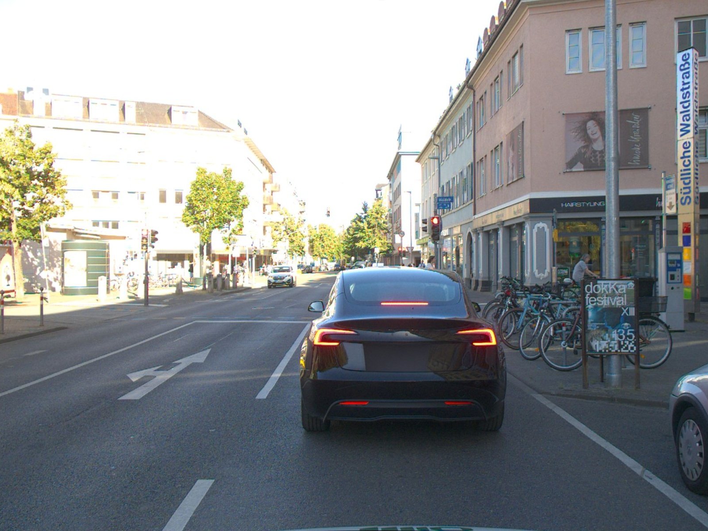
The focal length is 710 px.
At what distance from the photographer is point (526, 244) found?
90.8 feet

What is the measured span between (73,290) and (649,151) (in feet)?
90.9

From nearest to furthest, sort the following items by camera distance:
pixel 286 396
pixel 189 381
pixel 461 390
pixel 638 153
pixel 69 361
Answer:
pixel 461 390 → pixel 286 396 → pixel 189 381 → pixel 69 361 → pixel 638 153

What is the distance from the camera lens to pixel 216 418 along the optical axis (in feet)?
23.4

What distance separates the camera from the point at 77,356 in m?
12.7

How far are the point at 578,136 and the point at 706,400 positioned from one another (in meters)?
23.4

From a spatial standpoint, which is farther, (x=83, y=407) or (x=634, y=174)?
(x=634, y=174)

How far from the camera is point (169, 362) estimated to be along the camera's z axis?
36.8 feet

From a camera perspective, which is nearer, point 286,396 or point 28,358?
point 286,396

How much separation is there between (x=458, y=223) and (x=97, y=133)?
164ft

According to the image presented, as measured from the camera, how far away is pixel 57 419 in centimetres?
717

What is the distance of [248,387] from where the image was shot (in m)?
8.85

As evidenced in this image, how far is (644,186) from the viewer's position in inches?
1015

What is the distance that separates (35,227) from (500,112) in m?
22.2

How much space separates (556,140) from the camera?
2693 centimetres

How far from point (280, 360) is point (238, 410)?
3.76 metres

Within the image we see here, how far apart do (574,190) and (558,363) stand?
17.8 metres

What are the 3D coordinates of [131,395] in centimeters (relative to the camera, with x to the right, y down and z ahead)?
(-258, 144, 840)

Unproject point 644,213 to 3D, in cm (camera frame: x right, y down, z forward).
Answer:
(1065, -180, 2582)

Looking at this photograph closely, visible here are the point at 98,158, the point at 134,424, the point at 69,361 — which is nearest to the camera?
the point at 134,424

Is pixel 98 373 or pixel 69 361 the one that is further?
pixel 69 361

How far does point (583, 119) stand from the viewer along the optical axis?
2656 cm

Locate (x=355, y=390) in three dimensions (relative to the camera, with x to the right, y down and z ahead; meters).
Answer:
(0.02, 0.95, 5.75)
